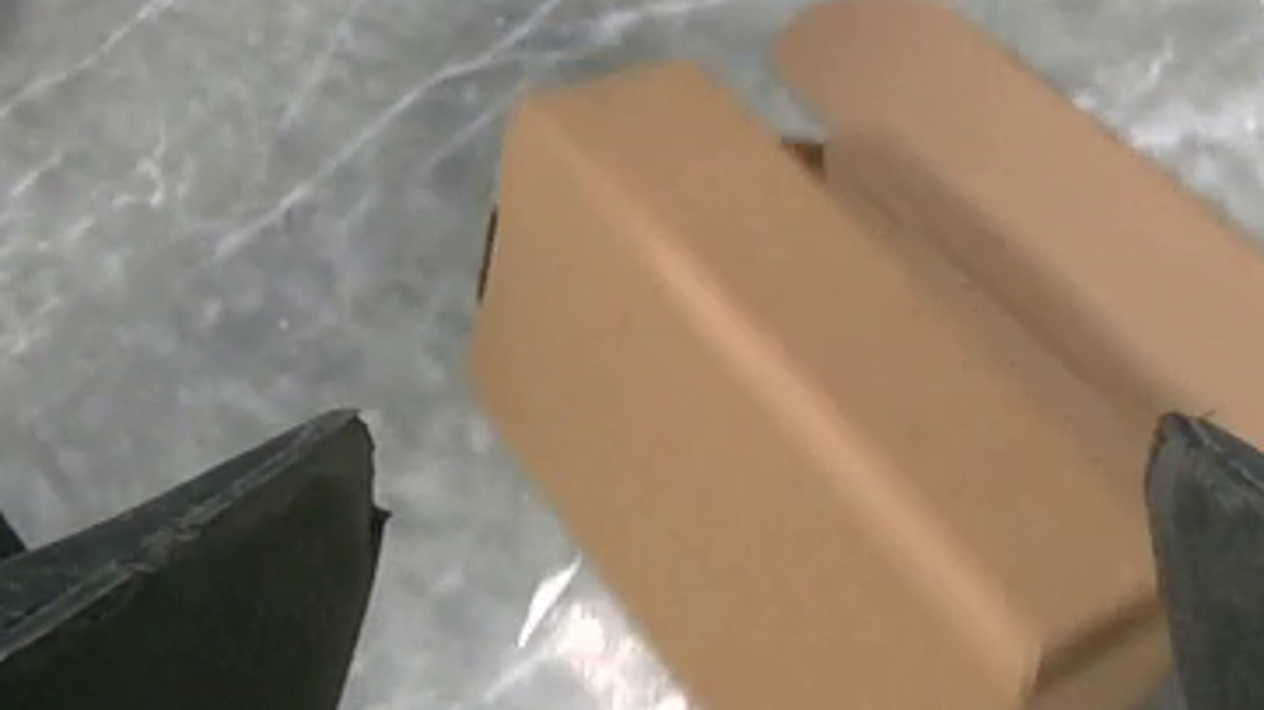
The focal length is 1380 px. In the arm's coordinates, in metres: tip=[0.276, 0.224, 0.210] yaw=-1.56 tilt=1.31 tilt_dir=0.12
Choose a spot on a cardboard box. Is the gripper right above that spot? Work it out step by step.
Cardboard box: at (838, 389)
Going straight down, the gripper lands at: (1018, 606)
Offset right in the image ≈ -0.034 m
Offset up in the image ≈ 0.044 m
Image right, in the arm's axes = (cos(yaw), sin(yaw)) = (cos(-1.56), sin(-1.56)) = (0.011, -1.000)
Image up, in the arm's axes = (-sin(yaw), cos(yaw)) = (1.000, 0.011)
Move = offset right * image right + offset up * image up = -0.034 * (0.011, -1.000) + 0.044 * (1.000, 0.011) = (0.044, 0.034) m
Goal = tip + move = (0.276, 0.224) + (0.044, 0.034) = (0.320, 0.258) m
Length of the move = sqrt(0.044^2 + 0.034^2) = 0.056 m
Lined up (within 0.02 m)? 0.056 >= 0.02, so no
